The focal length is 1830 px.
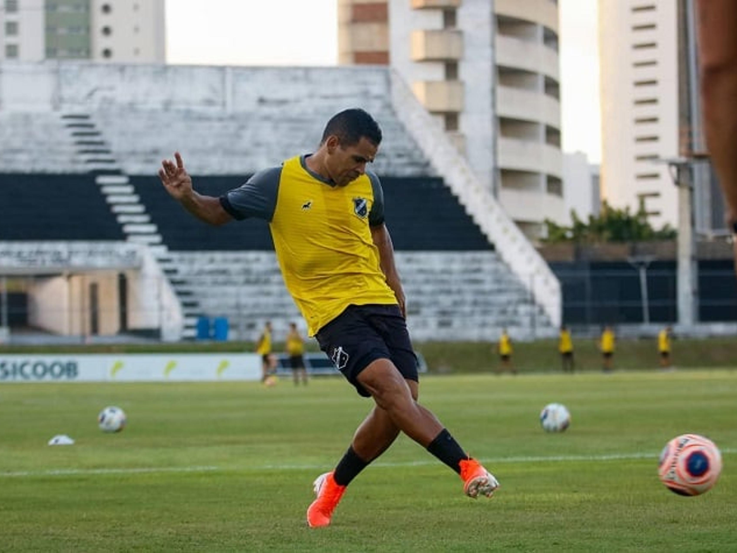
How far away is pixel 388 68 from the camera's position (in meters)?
76.3

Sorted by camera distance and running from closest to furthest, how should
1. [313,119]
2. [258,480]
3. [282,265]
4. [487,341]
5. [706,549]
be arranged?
[706,549] → [282,265] → [258,480] → [487,341] → [313,119]

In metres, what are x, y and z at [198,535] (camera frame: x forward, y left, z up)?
(9.22, 0.85, -1.30)

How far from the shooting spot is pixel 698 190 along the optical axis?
235ft

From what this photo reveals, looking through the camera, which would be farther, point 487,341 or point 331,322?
point 487,341

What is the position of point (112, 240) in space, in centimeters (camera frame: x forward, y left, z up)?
(6115, 856, 120)

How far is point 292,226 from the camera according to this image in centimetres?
960

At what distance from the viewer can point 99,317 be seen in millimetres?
56963

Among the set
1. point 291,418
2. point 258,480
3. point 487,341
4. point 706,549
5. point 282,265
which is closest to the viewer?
point 706,549

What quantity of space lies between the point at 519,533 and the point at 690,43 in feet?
187

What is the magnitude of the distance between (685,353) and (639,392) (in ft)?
86.8

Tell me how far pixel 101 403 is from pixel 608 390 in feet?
34.1

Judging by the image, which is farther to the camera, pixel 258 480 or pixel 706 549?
pixel 258 480

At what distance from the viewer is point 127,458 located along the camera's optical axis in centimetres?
1667

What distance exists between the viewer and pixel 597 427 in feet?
68.9

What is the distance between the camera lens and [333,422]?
2383 centimetres

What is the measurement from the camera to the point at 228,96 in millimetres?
74477

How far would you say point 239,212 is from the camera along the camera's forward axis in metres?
9.44

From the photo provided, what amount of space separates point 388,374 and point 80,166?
59302 millimetres

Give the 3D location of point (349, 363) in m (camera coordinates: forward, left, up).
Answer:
(9.24, 0.09, -0.44)

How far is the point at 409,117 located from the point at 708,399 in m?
45.9

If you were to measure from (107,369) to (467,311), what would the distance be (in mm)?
15917

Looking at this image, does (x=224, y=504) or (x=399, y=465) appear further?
(x=399, y=465)
